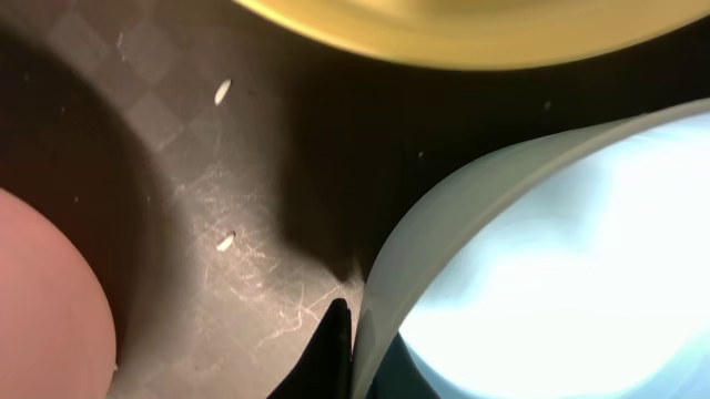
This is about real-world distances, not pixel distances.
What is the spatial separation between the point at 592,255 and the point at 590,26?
2.49 inches

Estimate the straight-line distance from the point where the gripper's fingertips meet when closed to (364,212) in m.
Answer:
0.03

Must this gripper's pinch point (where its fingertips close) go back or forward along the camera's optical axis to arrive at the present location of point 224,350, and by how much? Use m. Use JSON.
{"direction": "forward", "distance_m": 0.021}

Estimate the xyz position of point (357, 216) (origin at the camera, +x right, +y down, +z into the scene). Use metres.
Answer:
(0.002, 0.005, 0.102)

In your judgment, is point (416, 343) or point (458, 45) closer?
point (458, 45)

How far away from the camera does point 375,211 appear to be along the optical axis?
10.2 centimetres

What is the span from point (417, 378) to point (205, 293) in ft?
0.25

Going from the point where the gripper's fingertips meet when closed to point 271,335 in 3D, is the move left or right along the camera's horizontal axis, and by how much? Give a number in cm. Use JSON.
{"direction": "left", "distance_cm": 2.5}

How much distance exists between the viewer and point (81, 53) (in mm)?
90

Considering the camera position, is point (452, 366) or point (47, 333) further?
point (452, 366)

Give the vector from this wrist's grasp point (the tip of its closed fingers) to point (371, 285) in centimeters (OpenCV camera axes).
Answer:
(0.6, -1.0, 0.6)

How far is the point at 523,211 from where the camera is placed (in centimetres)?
9.9

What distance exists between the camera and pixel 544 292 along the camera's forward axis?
0.351ft

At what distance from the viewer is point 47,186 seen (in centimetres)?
10.0

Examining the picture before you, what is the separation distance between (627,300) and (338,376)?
97 millimetres

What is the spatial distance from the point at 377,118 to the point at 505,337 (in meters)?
0.08

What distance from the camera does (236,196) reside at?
101mm

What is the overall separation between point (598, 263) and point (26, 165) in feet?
0.54

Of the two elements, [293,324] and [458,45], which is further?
[293,324]

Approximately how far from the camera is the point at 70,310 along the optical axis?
0.09 m

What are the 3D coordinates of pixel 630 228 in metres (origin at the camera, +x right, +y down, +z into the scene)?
(0.079, 0.009, 0.101)

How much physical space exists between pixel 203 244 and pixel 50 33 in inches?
2.56

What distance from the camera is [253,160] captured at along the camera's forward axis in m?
0.10

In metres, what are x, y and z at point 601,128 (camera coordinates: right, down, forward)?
(0.063, -0.018, 0.090)

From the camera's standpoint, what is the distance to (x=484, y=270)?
0.10 m
